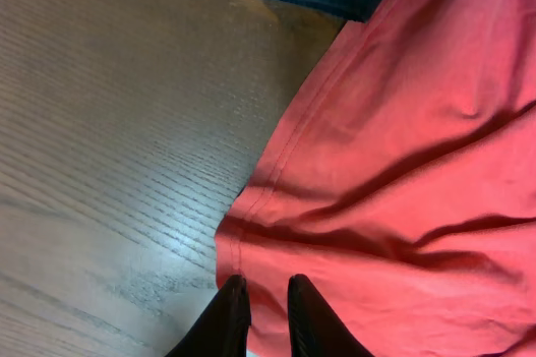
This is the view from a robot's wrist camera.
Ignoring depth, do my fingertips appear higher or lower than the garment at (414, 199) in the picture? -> In the picture, the fingertips appear lower than the garment at (414, 199).
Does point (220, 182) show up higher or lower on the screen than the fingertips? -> Point (220, 182) is higher in the picture.
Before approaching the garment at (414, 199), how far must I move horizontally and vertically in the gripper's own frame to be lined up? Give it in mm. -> It's 105 mm right and 49 mm down.
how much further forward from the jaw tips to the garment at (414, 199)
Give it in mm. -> The garment at (414, 199): 135 mm.
